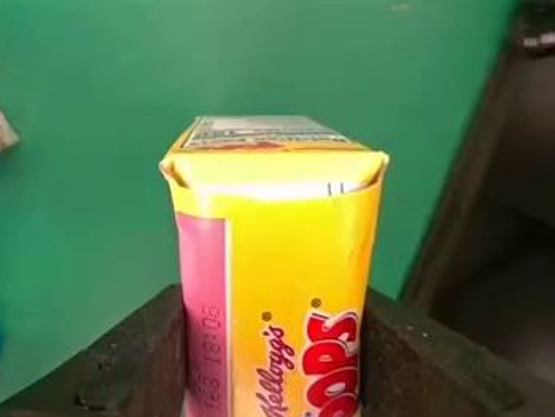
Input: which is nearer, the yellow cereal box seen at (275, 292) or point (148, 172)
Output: The yellow cereal box seen at (275, 292).
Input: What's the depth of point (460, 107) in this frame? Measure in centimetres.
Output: 30cm.
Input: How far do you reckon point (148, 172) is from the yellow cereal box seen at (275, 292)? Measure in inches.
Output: 8in.
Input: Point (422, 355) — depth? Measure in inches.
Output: 3in.
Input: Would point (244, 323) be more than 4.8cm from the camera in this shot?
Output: Yes.
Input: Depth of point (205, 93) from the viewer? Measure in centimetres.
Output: 27cm.
